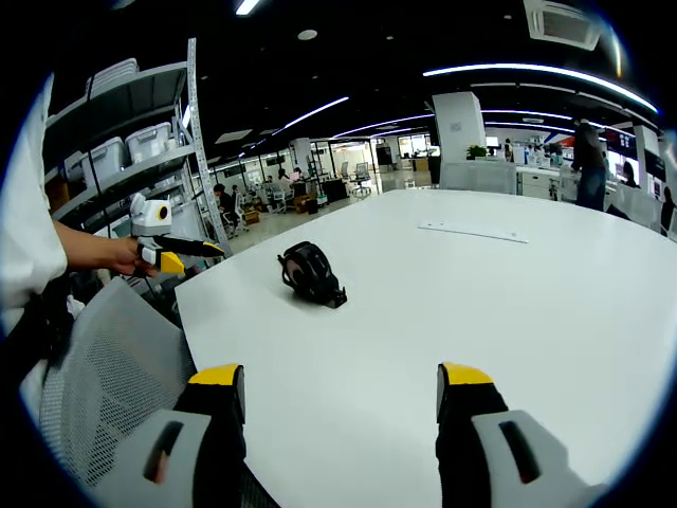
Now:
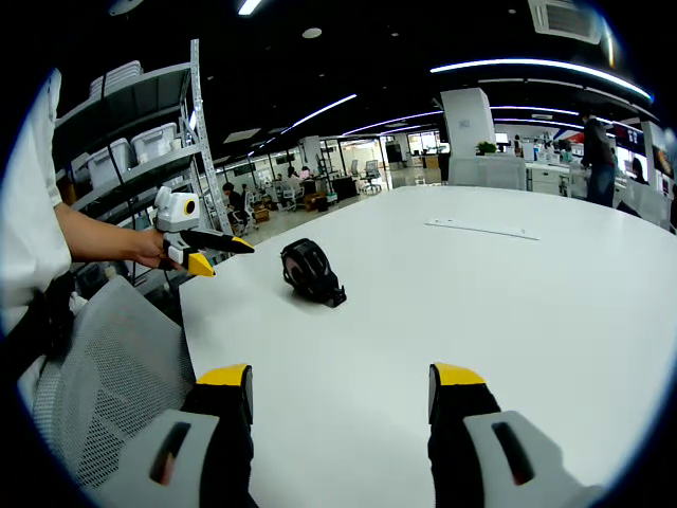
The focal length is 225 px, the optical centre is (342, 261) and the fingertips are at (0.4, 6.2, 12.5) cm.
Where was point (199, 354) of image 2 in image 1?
[201, 355]
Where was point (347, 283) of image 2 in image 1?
[347, 284]
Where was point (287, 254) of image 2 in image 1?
[288, 257]
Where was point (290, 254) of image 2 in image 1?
[292, 257]
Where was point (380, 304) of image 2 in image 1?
[379, 305]
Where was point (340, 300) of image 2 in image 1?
[341, 301]
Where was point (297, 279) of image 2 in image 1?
[298, 281]
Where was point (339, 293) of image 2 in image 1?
[339, 294]
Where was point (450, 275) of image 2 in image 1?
[445, 277]
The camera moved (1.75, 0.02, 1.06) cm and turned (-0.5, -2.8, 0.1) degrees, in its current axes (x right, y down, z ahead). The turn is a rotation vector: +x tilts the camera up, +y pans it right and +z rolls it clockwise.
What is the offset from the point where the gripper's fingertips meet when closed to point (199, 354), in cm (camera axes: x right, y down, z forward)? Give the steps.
In image 1: (201, 355)
Lens distortion: too large to triangulate
Depth ≈ 25.7 cm
Right of the camera ≈ -20.7 cm
Down from the camera ≈ 13.4 cm
Offset = (right, down, depth) - fingertips = (-20.7, 13.4, 25.7) - (0.4, 6.2, 12.5) = (-21.1, 7.2, 13.2) cm
Would the fingertips close on that exact spot? no
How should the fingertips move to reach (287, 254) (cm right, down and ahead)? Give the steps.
In image 1: (288, 257)
Lens distortion: too large to triangulate
Depth ≈ 33.5 cm
Right of the camera ≈ -8.4 cm
Down from the camera ≈ -1.1 cm
Offset = (right, down, depth) - fingertips = (-8.4, -1.1, 33.5) - (0.4, 6.2, 12.5) = (-8.8, -7.3, 21.0) cm
Would the fingertips close on that exact spot? no
